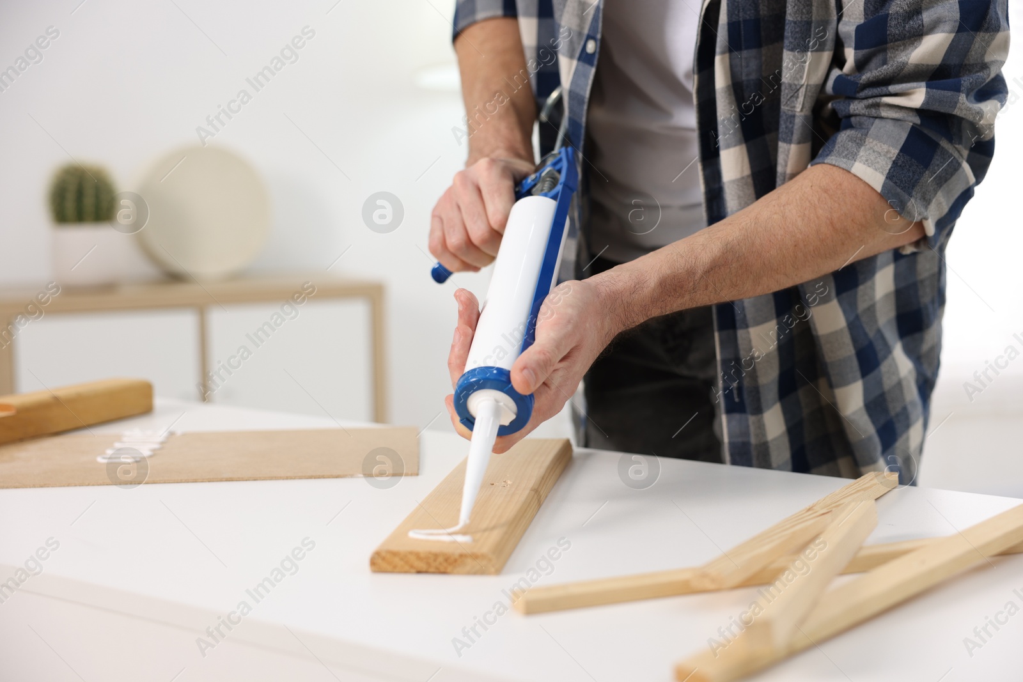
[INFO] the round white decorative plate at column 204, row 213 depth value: 2.42 meters
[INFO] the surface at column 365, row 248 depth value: 2.84 meters
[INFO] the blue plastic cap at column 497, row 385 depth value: 0.82 meters
